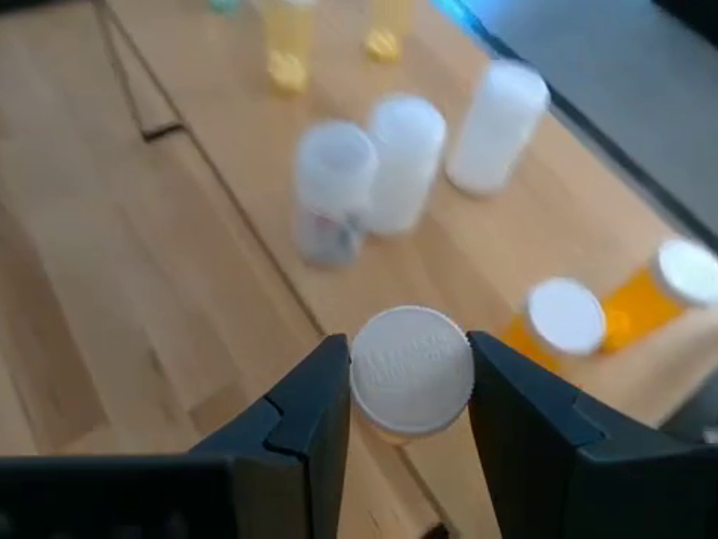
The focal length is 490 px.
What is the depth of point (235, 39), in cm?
29.5
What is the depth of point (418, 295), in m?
0.226
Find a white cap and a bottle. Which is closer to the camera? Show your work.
White cap: at (410, 352), depth ≈ 9.8 cm
Bottle: at (510, 99), depth ≈ 21.4 cm
Depths: 9.8 < 21.4
Closer to the camera: white cap
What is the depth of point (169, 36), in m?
0.290
